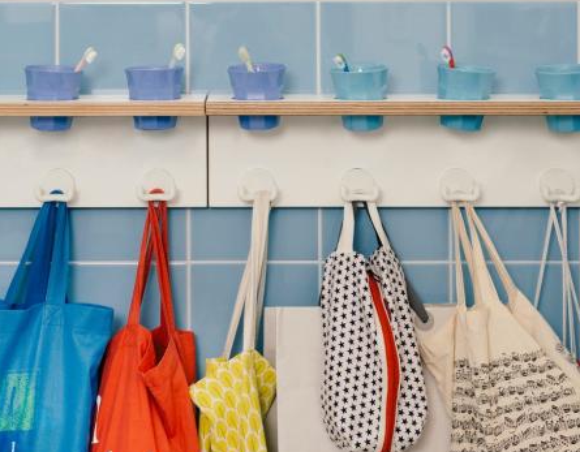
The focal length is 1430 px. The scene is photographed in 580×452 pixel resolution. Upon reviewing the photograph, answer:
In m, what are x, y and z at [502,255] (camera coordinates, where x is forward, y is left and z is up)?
(1.89, -0.28, -0.04)

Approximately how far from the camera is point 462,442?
1770mm

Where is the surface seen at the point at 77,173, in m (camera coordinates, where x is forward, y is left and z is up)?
(1.87, 0.28, 0.07)

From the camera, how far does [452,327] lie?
182 centimetres

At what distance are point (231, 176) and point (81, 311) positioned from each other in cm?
27

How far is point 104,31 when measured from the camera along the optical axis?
6.24 feet

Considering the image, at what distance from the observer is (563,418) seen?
5.71 ft

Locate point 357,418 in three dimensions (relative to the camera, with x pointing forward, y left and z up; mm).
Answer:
(1750, -84, -238)

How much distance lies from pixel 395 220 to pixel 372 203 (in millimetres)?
49

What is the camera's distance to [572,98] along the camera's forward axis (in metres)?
1.79

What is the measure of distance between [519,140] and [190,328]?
50 cm

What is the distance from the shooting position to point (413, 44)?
1.90 m

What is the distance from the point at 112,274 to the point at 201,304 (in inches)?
4.9

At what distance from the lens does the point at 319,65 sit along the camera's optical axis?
1.90 m

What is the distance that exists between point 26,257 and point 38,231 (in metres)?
0.04

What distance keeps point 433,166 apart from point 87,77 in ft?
1.55

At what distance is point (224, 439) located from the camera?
1.78 meters

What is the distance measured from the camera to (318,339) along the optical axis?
181 cm
